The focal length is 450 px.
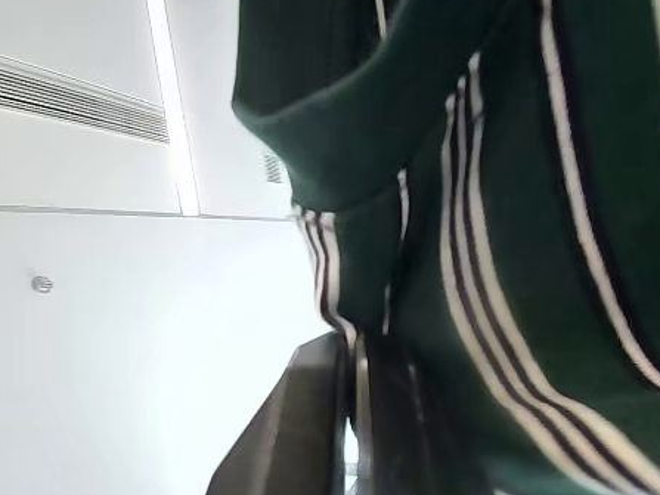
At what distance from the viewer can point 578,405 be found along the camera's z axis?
2.89 inches

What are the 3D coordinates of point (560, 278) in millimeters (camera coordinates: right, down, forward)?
(39, 5, 75)

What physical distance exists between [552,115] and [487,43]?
0.017 meters

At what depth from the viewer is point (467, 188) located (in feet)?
0.263

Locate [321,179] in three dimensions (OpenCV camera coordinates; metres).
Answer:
(-0.002, -0.013, 0.086)

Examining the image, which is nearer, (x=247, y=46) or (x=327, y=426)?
(x=327, y=426)

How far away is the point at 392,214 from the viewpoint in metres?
0.087

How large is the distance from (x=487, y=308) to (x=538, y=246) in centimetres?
1.4

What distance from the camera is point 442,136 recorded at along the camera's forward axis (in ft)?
0.272

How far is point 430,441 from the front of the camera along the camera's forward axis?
2.36 inches

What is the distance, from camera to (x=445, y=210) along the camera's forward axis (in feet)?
0.272

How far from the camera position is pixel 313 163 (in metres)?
0.085

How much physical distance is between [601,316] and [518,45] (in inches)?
1.83

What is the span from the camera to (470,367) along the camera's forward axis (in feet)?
0.264

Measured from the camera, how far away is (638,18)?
7.2 cm

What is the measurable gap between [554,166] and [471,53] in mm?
24

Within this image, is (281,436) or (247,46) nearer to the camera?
(281,436)

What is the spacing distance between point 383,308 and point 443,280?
13 mm

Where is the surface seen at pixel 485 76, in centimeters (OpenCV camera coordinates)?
(2.6, -2.9, 7.9)
